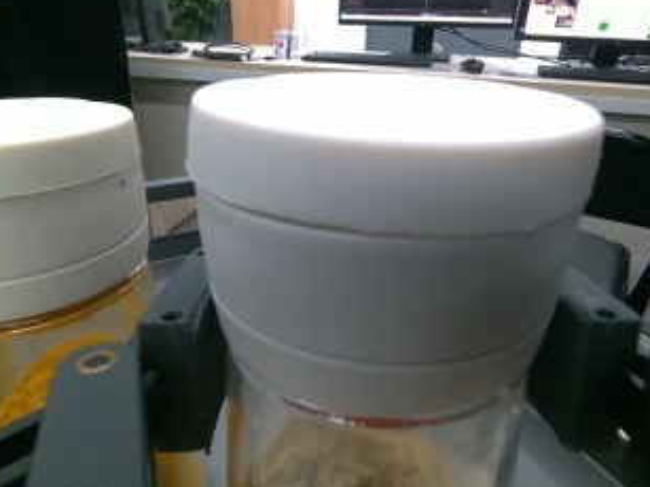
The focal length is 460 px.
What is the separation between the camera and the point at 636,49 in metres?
1.38

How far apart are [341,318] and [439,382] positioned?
0.02 meters

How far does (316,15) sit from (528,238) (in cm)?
388.5

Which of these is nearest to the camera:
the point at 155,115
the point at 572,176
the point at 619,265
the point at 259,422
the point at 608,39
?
the point at 572,176

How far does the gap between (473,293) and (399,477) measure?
0.04m

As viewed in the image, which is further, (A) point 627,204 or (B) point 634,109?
(B) point 634,109

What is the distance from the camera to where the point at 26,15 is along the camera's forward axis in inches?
48.35

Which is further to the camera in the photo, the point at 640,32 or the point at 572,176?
the point at 640,32

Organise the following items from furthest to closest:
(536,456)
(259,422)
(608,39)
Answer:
(608,39)
(536,456)
(259,422)

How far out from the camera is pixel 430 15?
62.18 inches

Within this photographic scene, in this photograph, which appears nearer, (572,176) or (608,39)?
(572,176)

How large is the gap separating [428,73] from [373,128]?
4.822 ft

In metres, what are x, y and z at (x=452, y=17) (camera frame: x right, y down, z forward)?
(0.430, -0.765, 1.561)

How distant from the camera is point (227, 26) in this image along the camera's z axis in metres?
3.79

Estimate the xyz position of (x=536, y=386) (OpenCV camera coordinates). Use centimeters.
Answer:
(4.1, 2.8, 8.9)

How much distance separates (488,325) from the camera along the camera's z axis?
2.56 inches

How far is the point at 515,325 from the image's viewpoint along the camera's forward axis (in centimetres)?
6.8

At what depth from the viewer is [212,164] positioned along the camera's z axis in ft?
0.20

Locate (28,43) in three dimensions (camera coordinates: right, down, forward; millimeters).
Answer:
(-814, -550, 1258)

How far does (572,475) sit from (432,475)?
19.0cm

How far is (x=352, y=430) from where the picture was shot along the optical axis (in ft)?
0.24

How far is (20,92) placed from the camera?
4.319 ft
